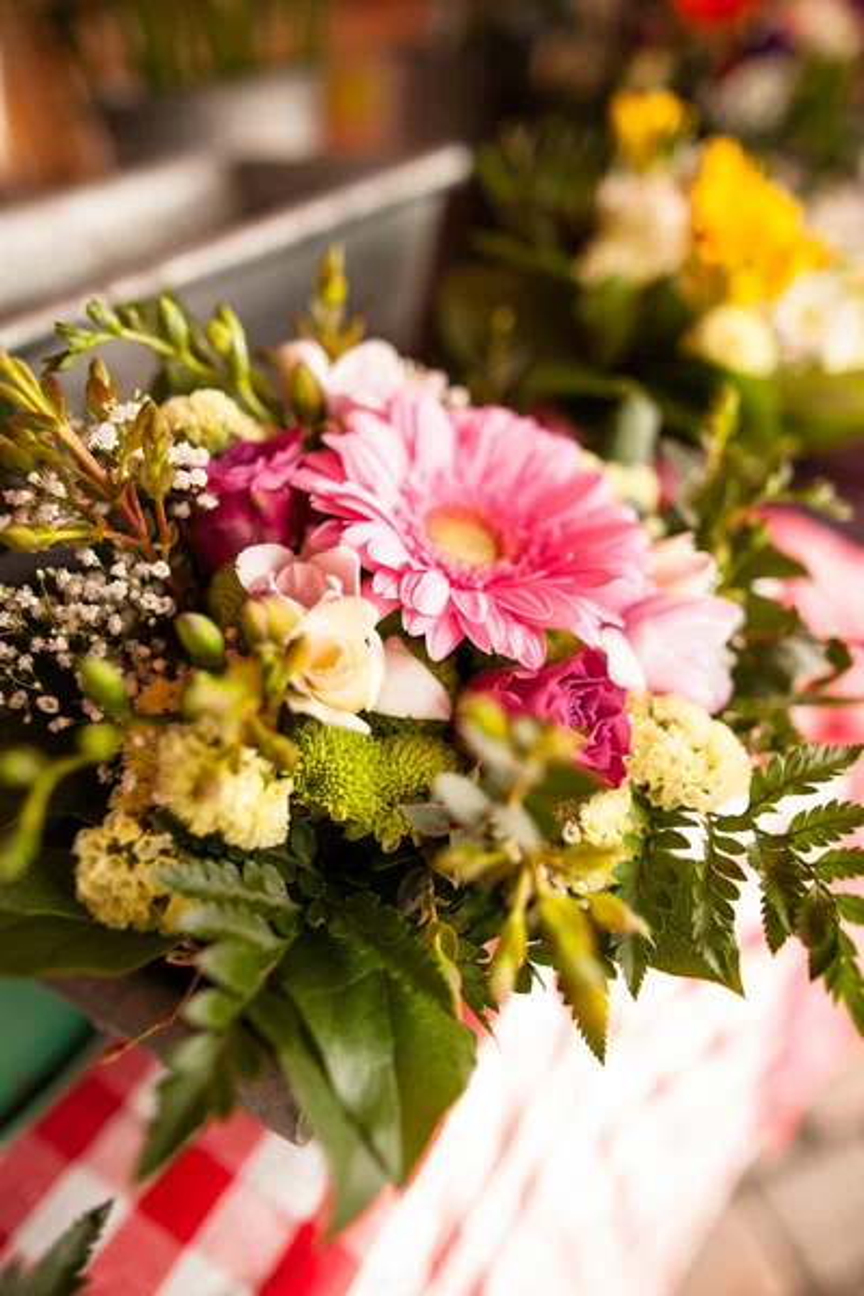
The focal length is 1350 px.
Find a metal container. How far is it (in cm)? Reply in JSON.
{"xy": [225, 119], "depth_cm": 104.5}
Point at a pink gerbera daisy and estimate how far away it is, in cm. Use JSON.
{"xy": [478, 525], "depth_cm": 40.5}
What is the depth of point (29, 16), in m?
1.199
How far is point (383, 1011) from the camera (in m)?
0.336
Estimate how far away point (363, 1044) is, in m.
0.325
